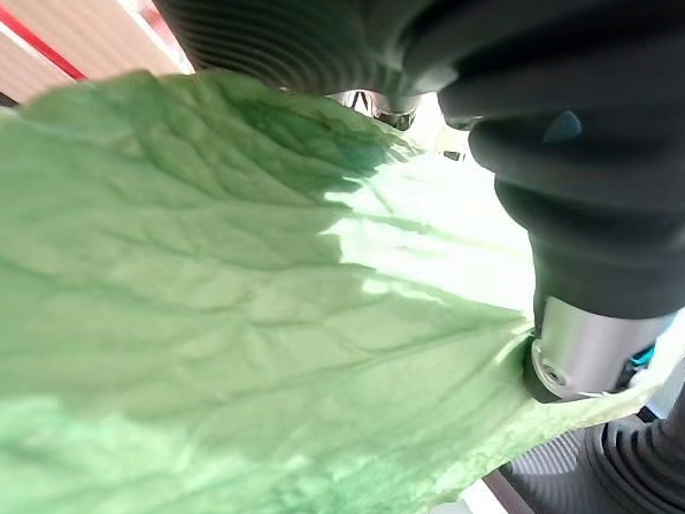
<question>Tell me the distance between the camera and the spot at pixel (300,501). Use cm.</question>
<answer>8.2 cm</answer>
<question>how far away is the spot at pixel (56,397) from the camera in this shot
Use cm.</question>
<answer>6.9 cm</answer>
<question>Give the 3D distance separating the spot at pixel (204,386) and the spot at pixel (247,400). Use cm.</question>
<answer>1.0 cm</answer>
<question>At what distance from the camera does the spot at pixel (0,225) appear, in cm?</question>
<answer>7.3 cm</answer>
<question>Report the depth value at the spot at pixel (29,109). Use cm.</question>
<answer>8.1 cm</answer>
